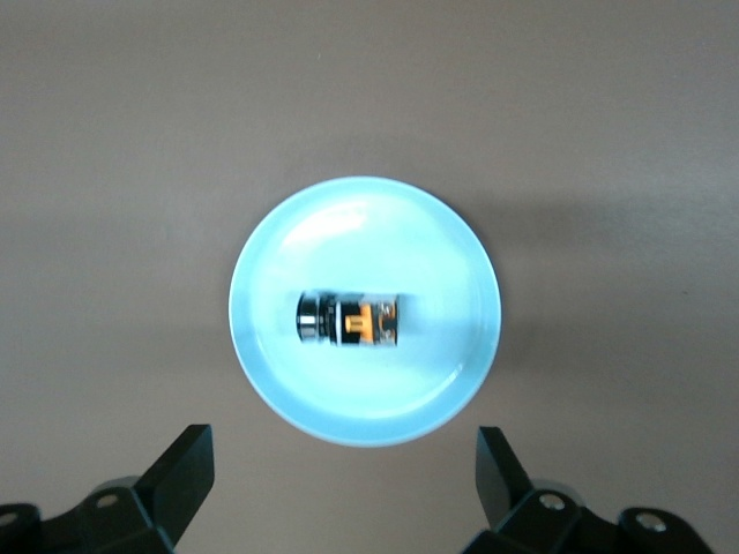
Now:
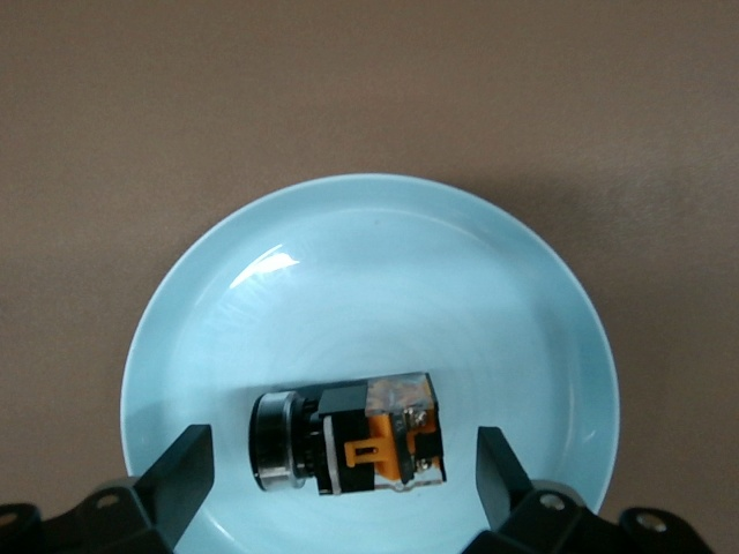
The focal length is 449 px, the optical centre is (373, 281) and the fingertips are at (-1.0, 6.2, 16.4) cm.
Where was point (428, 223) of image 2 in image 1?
[413, 212]
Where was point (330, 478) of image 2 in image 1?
[336, 335]
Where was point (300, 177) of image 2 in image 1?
[342, 174]
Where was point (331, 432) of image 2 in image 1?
[339, 311]
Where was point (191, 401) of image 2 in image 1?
[266, 294]
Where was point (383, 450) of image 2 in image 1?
[366, 324]
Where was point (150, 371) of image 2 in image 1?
[246, 274]
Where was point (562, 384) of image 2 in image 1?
[475, 312]
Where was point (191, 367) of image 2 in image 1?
[268, 275]
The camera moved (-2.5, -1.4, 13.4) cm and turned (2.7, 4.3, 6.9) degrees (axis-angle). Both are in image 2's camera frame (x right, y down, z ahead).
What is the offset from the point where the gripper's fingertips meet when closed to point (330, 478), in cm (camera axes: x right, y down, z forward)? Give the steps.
Same point in image 1: (336, 335)
Lens distortion: small
Without the rotation = (336, 335) rotated by (-2.7, -4.3, -6.9) degrees = (310, 363)
Shift in y = 363 - 478 = -115 px
Pixels from centre = 363 - 281 = 82 px
Depth = (focal length × move down - pixels from centre × move ahead) / shift = (449 × (-1.4) - 82 × 13.4) / (-115) = (-628.6 - 1098.8) / (-115) = -1727.4 / (-115) = 15.0 cm
Right of the camera = (x - centre x) × depth / focal length = (330 - 373) × 15.0 / 449 = -1.4 cm
Down from the camera = (y - centre y) × depth / focal length = (478 - 281) × 15.0 / 449 = 6.6 cm
Offset = (right, down, depth) - fingertips = (-1.4, 6.6, 15.0) - (-1.0, 6.2, 16.4) = (-0.4, 0.4, -1.4) cm
Between the fingers? yes
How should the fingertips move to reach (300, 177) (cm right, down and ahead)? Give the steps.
Same point in image 1: (342, 174)
Lens distortion: small
Without the rotation = (342, 174) rotated by (-2.7, -4.3, -6.9) degrees = (297, 202)
Shift in y = 202 - 177 = 25 px
Pixels from centre = 202 - 281 = -79 px
Depth = (focal length × move down - pixels from centre × move ahead) / shift = (449 × (-1.4) - (-79) × 13.4) / 25 = (-628.6 - (-1058.6)) / 25 = 430 / 25 = 17.2 cm
Right of the camera = (x - centre x) × depth / focal length = (300 - 373) × 17.2 / 449 = -2.8 cm
Down from the camera = (y - centre y) × depth / focal length = (177 - 281) × 17.2 / 449 = -4.0 cm
Offset = (right, down, depth) - fingertips = (-2.8, -4.0, 17.2) - (-1.0, 6.2, 16.4) = (-1.8, -10.2, 0.8) cm
Between the fingers? no
